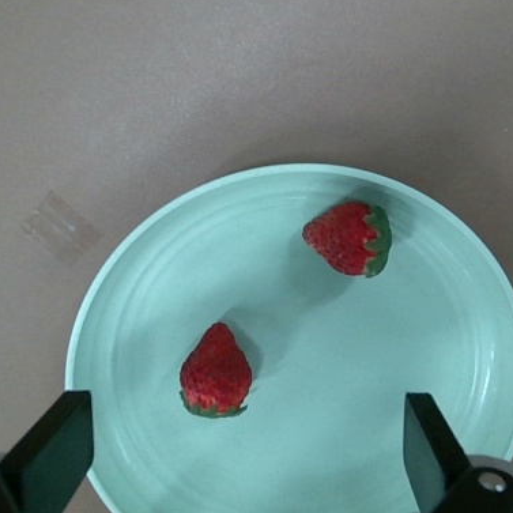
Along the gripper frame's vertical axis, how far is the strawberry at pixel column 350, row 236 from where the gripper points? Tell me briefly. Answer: Shift 0.046 meters up.
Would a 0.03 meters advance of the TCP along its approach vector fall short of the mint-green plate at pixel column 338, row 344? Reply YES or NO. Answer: YES
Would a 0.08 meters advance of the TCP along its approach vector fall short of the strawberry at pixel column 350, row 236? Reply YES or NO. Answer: NO
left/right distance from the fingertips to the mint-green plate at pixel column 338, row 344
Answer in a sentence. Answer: With respect to the gripper tips, the lateral displacement of the mint-green plate at pixel column 338, row 344 is 0.035 meters right.
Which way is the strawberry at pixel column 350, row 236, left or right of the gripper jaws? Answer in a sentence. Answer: Horizontally, the strawberry at pixel column 350, row 236 is offset from the gripper to the right.
